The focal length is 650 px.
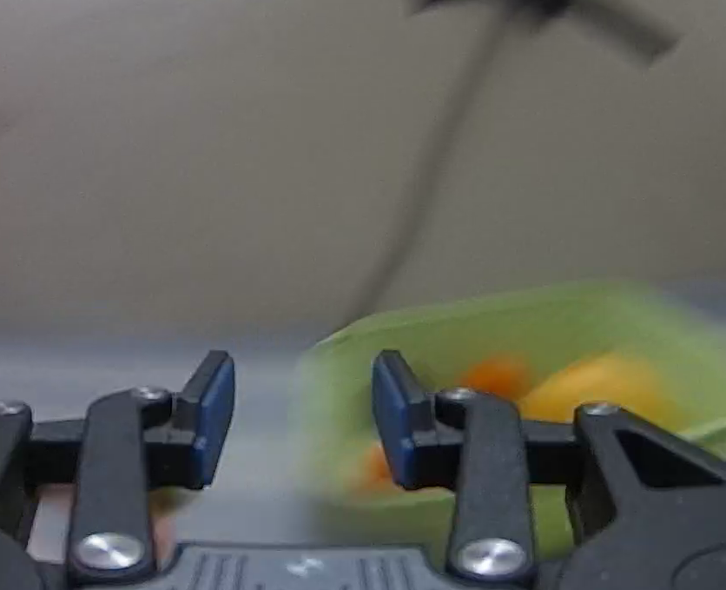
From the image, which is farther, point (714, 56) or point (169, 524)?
point (714, 56)

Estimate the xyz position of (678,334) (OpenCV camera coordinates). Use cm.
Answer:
(13.6, 2.0, 25.9)

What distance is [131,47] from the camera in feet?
1.588

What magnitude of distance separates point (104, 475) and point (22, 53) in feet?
1.830

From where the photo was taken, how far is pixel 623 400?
20.9 centimetres

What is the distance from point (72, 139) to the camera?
0.516 metres

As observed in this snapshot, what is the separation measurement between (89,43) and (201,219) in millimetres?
182

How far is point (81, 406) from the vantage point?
0.404 metres

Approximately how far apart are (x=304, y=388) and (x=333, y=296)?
13.6 centimetres

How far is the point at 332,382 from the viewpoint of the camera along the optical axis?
1.023 feet

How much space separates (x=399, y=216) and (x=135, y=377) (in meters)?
0.231

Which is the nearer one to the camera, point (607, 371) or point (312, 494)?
point (607, 371)

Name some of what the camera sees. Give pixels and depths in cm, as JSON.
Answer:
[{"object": "green basket", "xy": [716, 351], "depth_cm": 22.9}]

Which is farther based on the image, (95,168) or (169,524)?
(95,168)

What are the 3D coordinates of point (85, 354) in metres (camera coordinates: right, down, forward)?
(-0.230, 0.054, 0.511)

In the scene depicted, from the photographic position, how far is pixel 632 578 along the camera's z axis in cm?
5.6

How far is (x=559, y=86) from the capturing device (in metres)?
0.446

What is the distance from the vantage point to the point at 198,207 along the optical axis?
0.517 meters
